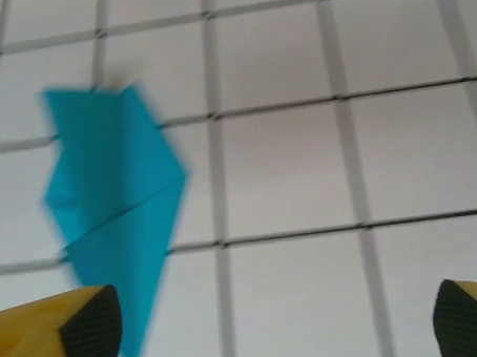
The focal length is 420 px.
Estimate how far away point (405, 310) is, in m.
0.263
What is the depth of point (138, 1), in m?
0.378
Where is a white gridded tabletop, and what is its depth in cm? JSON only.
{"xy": [406, 160], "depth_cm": 29.7}
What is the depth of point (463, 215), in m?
0.280
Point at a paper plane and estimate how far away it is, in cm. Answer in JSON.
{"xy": [113, 202], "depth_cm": 30.8}
